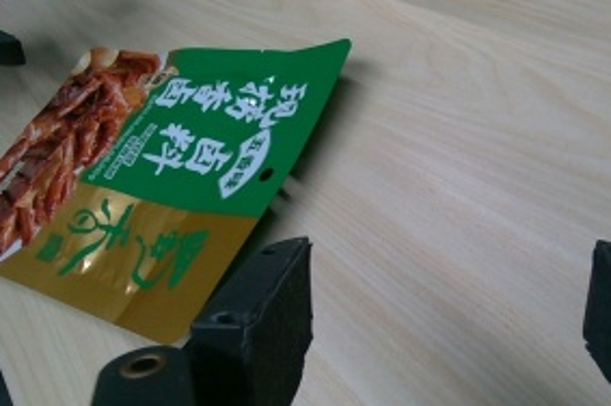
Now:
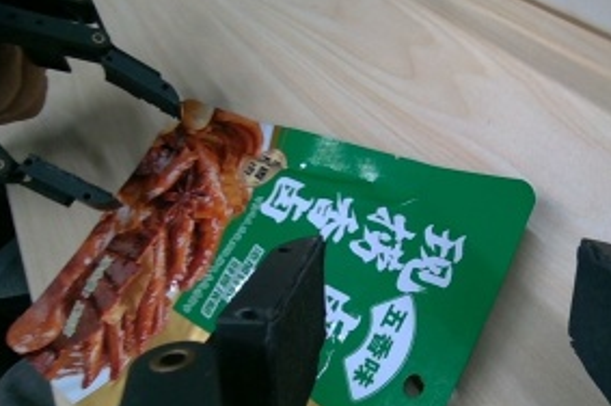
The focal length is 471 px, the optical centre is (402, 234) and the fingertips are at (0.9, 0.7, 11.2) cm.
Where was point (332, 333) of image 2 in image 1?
[210, 169]
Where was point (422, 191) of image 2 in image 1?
[280, 68]
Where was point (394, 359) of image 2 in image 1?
[253, 167]
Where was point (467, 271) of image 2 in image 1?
[306, 101]
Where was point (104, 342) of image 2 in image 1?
[17, 222]
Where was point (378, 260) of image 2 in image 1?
[247, 116]
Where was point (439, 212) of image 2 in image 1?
[291, 76]
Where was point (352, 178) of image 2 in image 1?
[228, 69]
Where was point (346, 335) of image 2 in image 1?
[221, 166]
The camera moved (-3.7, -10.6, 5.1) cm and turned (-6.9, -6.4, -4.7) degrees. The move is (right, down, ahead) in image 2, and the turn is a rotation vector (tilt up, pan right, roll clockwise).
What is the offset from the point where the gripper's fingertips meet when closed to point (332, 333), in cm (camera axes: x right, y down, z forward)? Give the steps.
Match in image 1: (210, 169)
Lens distortion: small
With the camera's turn undone = (210, 169) rotated by (6.9, 6.4, 4.7) degrees = (273, 100)
Shift in y = 100 − 333 = -233 px
Pixels from centre = 100 − 234 = -134 px
Depth = (focal length × move down − pixels from centre × move ahead) ÷ shift = (471 × (-10.6) − (-134) × 5.1) ÷ (-233) = (-4992.6 − (-683.4)) ÷ (-233) = -4309.2 ÷ (-233) = 18.5 cm
Right of the camera = (x − centre x) × depth ÷ focal length = (332 − 402) × 18.5 ÷ 471 = -2.7 cm
Down from the camera = (y − centre y) × depth ÷ focal length = (333 − 234) × 18.5 ÷ 471 = 3.9 cm
Offset = (right, down, depth) − fingertips = (-2.7, 3.9, 18.5) − (0.9, 0.7, 11.2) = (-3.6, 3.2, 7.3) cm
Between the fingers? no
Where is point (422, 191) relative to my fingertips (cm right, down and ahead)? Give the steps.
Match in image 1: (280, 68)
Lens distortion: small
With the camera's turn undone = (280, 68) rotated by (6.9, 6.4, 4.7) degrees = (347, -2)
Shift in y = -2 − 191 = -193 px
Pixels from centre = -2 − 234 = -236 px
Depth = (focal length × move down − pixels from centre × move ahead) ÷ shift = (471 × (-10.6) − (-236) × 5.1) ÷ (-193) = (-4992.6 − (-1203.6)) ÷ (-193) = -3789 ÷ (-193) = 19.6 cm
Right of the camera = (x − centre x) × depth ÷ focal length = (422 − 402) × 19.6 ÷ 471 = 0.8 cm
Down from the camera = (y − centre y) × depth ÷ focal length = (191 − 234) × 19.6 ÷ 471 = -1.8 cm
Offset = (right, down, depth) − fingertips = (0.8, -1.8, 19.6) − (0.9, 0.7, 11.2) = (-0.1, -2.5, 8.4) cm
Between the fingers? no
